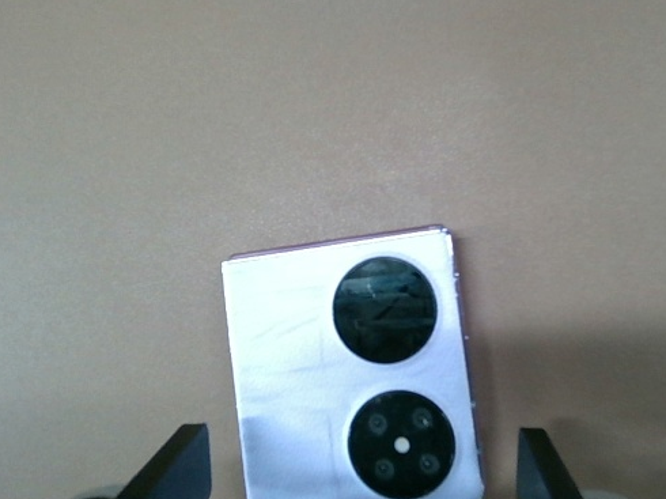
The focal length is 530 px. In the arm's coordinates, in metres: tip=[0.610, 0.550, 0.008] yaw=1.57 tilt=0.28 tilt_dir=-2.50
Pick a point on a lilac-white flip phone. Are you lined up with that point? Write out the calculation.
Lilac-white flip phone: pixel (355, 386)
Going straight down, the gripper lands at: (368, 441)
Gap right in the image ≈ -0.003 m
Gap up in the image ≈ 0.018 m
Image right, in the arm's axes = (cos(yaw), sin(yaw)) = (cos(1.57), sin(1.57)) = (0.001, 1.000)
Image up, in the arm's axes = (-sin(yaw), cos(yaw)) = (-1.000, 0.001)
Move = gap right * image right + gap up * image up = -0.003 * (0.001, 1.000) + 0.018 * (-1.000, 0.001) = (-0.018, -0.003) m
New position = tip + move = (0.610, 0.550) + (-0.018, -0.003) = (0.592, 0.547) m
Distance to move = sqrt((-0.018)^2 + (-0.003)^2) = 0.018 m
Lined up (within 0.02 m)? 0.018 < 0.02, so yes
